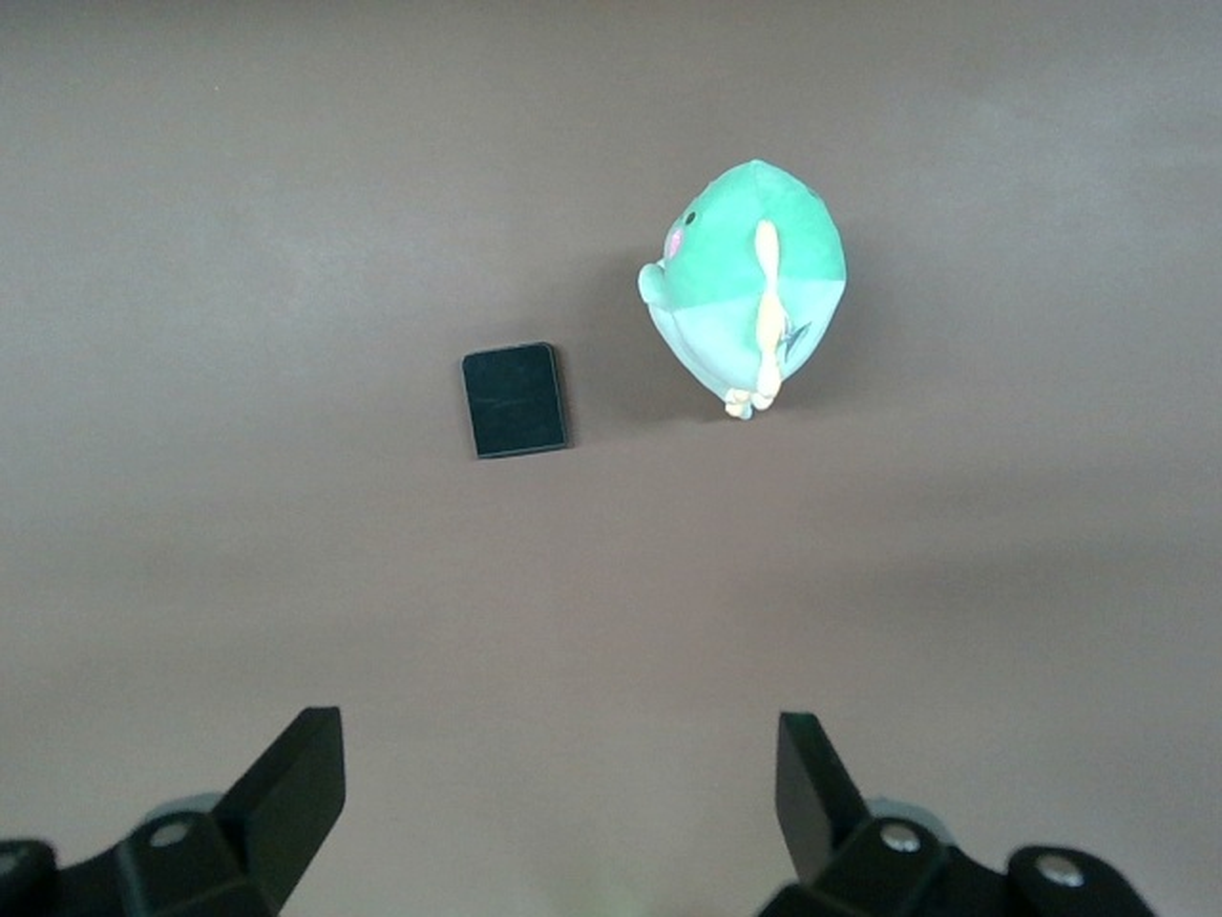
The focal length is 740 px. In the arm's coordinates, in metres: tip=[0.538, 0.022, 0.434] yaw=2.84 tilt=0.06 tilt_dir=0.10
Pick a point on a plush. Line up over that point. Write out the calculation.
Plush: pixel (745, 287)
Spot straight below the gripper: (628, 459)
Gap right in the image ≈ 0.070 m
Gap up in the image ≈ 0.118 m
Image right, in the arm's axes = (cos(yaw), sin(yaw)) = (cos(2.84), sin(2.84)) = (-0.955, 0.297)
Image up, in the arm's axes = (-sin(yaw), cos(yaw)) = (-0.297, -0.955)
Move = gap right × image right + gap up × image up = 0.070 × (-0.955, 0.297) + 0.118 × (-0.297, -0.955) = (-0.102, -0.092) m
New position = tip + move = (0.538, 0.022) + (-0.102, -0.092) = (0.436, -0.070) m
Distance to move = √((-0.102)² + (-0.092)²) = 0.137 m
Already lined up (within 0.02 m)? 0.137 ≥ 0.02, so no
